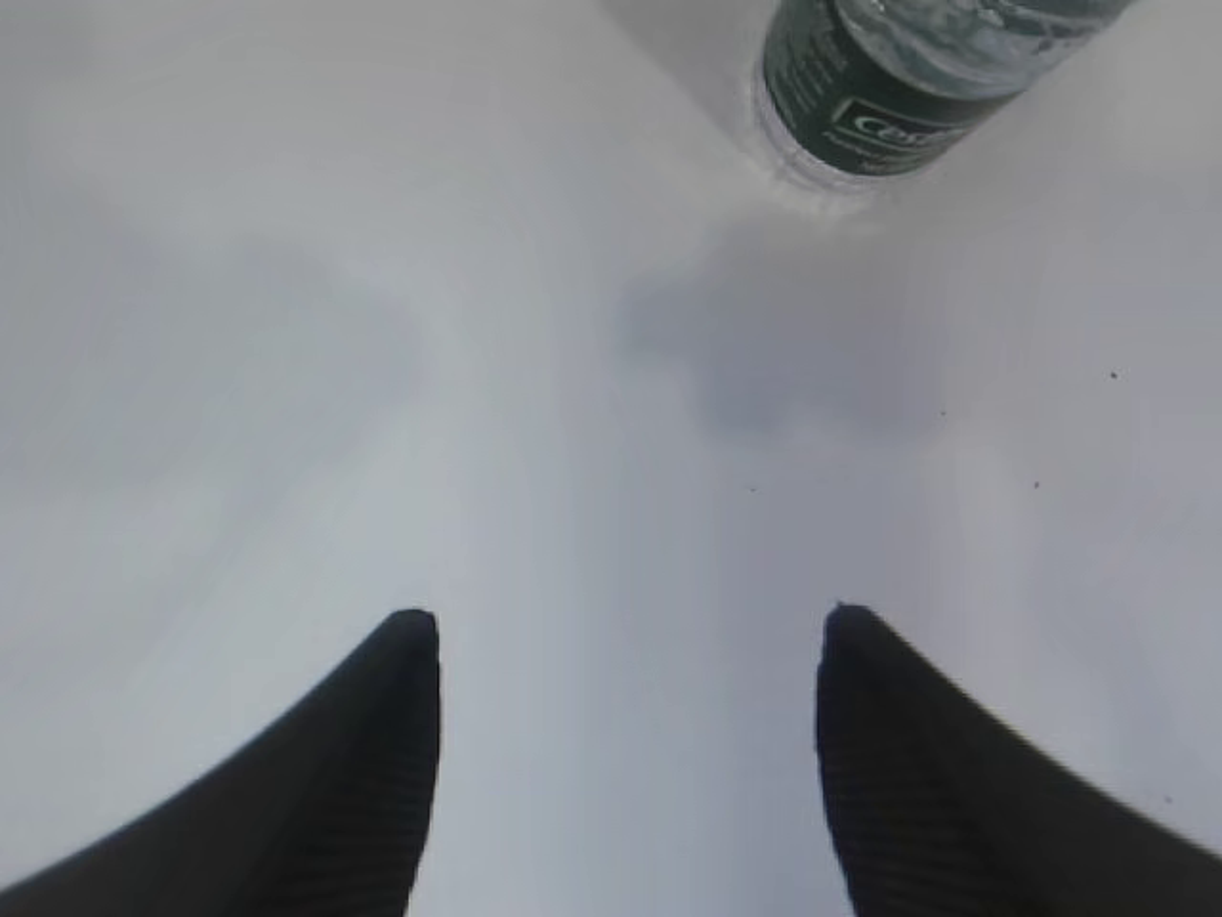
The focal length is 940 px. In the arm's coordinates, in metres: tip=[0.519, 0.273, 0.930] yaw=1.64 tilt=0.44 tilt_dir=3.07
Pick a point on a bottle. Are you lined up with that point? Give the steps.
Bottle: pixel (867, 85)
Spot straight below the gripper: (586, 570)
Gap right in the image ≈ 0.057 m
Gap up in the image ≈ 0.111 m
Image right, in the arm's axes = (cos(yaw), sin(yaw)) = (cos(1.64), sin(1.64)) = (-0.069, 0.998)
Image up, in the arm's axes = (-sin(yaw), cos(yaw)) = (-0.998, -0.069)
Move = gap right × image right + gap up × image up = 0.057 × (-0.069, 0.998) + 0.111 × (-0.998, -0.069) = (-0.115, 0.049) m
Goal = tip + move = (0.519, 0.273) + (-0.115, 0.049) = (0.404, 0.322) m
Distance to move = √((-0.115)² + 0.049²) = 0.125 m
Lined up (within 0.02 m)? 0.125 ≥ 0.02, so no
